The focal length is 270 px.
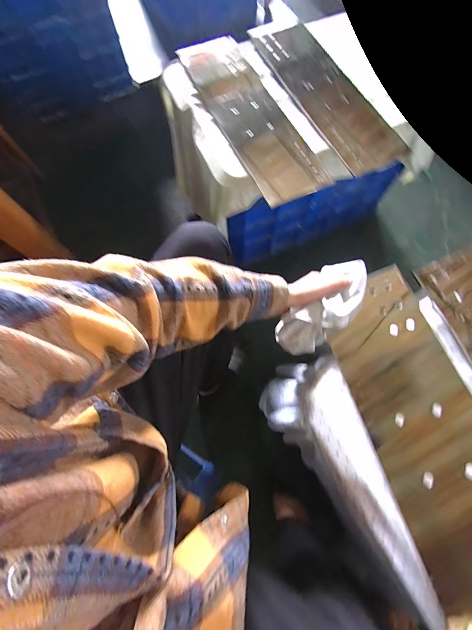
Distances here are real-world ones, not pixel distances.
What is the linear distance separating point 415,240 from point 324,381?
82.2 centimetres

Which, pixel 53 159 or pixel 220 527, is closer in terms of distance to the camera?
pixel 220 527

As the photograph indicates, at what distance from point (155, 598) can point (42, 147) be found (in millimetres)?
1431

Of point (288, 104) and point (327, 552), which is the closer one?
point (327, 552)

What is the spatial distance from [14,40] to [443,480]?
138.3 centimetres

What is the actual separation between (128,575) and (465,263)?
0.67 m

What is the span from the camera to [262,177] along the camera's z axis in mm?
573

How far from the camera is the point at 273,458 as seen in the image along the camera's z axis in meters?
0.73

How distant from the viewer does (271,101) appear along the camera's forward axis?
0.64 metres

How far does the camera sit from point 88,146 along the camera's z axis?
1.14m

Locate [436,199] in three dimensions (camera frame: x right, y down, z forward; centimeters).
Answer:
(74.5, -43.1, 100.6)

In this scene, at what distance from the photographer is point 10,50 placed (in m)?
0.76

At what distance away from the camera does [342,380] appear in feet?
1.47

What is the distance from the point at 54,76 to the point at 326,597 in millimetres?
1493

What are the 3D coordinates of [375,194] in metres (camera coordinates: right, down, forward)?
(0.442, -0.381, 0.855)

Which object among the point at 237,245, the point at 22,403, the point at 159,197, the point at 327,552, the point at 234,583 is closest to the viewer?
the point at 22,403

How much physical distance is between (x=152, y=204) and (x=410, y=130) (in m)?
1.06

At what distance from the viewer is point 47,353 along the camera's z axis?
16.9 cm

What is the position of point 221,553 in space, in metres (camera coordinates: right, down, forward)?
(-0.017, 0.267, 0.302)

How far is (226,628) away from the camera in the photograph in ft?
0.88

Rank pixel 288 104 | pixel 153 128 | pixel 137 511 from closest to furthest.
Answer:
pixel 137 511 → pixel 288 104 → pixel 153 128

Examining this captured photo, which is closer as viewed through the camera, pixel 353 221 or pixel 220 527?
pixel 220 527

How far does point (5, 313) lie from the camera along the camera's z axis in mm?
164
